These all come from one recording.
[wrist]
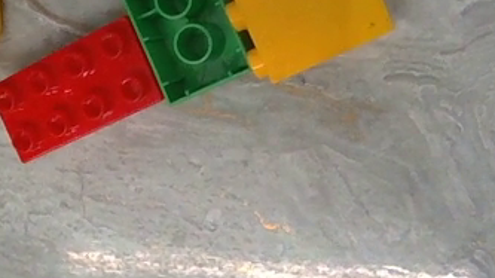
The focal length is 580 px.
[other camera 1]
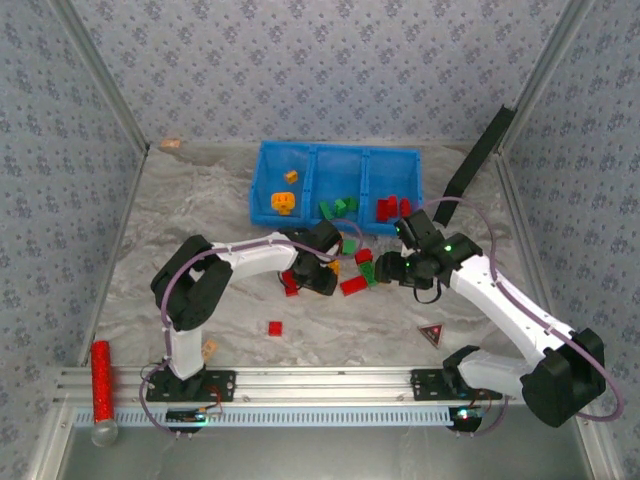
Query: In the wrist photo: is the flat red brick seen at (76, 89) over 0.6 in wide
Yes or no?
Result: yes
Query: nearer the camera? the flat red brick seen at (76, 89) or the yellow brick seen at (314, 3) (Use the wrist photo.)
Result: the yellow brick
